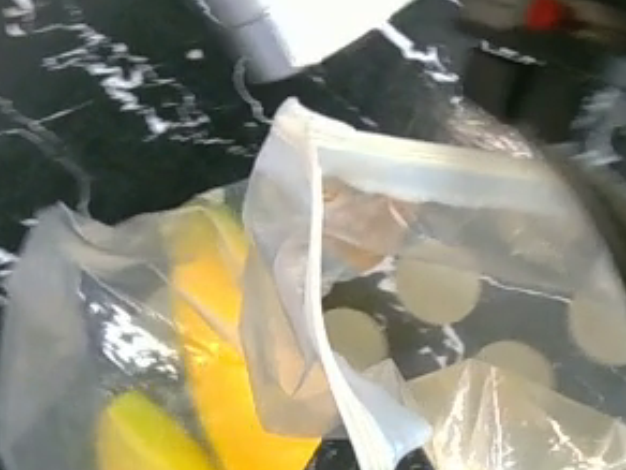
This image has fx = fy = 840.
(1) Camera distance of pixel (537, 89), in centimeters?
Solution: Somewhere near 13.7 cm.
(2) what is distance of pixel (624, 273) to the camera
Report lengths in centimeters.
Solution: Depth: 16.8 cm.
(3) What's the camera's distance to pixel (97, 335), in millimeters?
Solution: About 339 mm from the camera.
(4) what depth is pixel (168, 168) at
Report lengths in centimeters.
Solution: I'd say 37.8 cm.
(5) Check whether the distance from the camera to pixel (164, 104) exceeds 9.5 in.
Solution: yes
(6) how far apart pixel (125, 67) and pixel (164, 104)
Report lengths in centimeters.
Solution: About 2.3 cm, straight-line.
